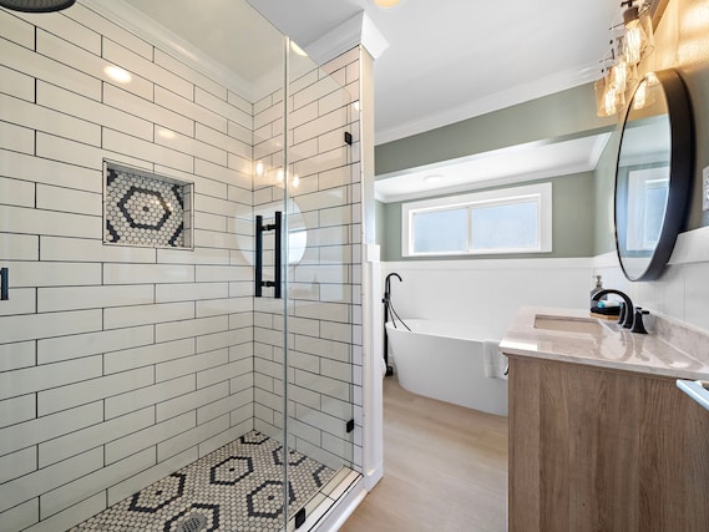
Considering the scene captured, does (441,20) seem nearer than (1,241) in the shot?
No

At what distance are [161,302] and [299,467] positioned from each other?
1.21 meters

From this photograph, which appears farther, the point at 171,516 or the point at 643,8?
the point at 171,516

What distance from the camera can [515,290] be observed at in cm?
301

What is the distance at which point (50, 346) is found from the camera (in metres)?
1.29

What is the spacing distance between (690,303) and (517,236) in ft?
7.51

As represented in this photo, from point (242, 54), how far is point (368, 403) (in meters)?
2.15

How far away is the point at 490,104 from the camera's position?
1.99 meters

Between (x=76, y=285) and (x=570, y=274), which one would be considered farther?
(x=570, y=274)

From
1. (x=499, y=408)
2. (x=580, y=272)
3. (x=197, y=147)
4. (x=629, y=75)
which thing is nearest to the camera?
(x=629, y=75)

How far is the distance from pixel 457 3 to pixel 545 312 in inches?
69.2

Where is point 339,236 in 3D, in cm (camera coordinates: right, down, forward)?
(-8, -17, 164)

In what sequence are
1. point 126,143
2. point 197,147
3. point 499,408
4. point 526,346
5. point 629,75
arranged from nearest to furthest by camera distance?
point 526,346
point 629,75
point 126,143
point 197,147
point 499,408

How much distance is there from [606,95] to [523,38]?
1.69 ft

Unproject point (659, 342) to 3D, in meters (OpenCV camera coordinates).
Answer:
(1.17, 0.29, 1.09)

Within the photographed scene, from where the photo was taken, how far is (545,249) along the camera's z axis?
292 cm

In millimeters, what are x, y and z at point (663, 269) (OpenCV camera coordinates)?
(1247, 15, 1146)

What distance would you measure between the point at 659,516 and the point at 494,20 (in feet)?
6.57

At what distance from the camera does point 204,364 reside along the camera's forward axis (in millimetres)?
1855

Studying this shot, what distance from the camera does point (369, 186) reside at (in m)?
1.62

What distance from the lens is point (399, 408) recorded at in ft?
7.88

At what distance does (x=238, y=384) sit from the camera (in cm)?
202

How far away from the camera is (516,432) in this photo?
3.25 ft
